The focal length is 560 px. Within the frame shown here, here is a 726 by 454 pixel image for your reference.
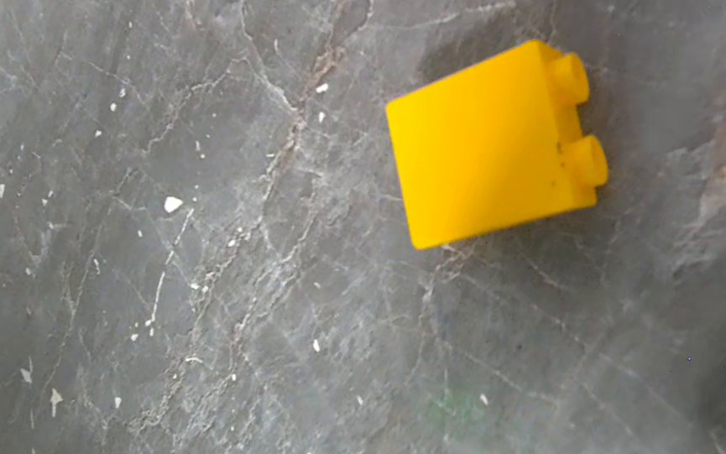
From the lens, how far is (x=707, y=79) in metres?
0.095

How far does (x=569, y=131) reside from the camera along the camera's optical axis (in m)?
0.105

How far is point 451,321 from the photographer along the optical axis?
0.138 m

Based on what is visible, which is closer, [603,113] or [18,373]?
[603,113]

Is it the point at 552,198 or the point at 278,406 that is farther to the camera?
the point at 278,406

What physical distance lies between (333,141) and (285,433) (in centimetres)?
8.2

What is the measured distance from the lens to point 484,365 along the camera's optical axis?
13.3 cm

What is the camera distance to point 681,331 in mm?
101

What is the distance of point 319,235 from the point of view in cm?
16.6

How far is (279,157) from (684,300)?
0.118 metres

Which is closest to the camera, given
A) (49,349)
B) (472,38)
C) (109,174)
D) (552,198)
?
(552,198)

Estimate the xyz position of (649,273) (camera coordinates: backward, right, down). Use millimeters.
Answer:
(-105, 58, 9)

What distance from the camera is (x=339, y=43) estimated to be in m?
0.157

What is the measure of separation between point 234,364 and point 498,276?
99 millimetres

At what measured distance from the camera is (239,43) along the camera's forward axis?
7.22 inches

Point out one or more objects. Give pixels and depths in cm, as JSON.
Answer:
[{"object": "tipped yellow brick", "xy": [493, 146], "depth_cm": 11.1}]

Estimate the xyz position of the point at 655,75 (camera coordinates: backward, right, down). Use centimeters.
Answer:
(-10.1, 5.8, -2.8)

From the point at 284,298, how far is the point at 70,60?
0.451 ft
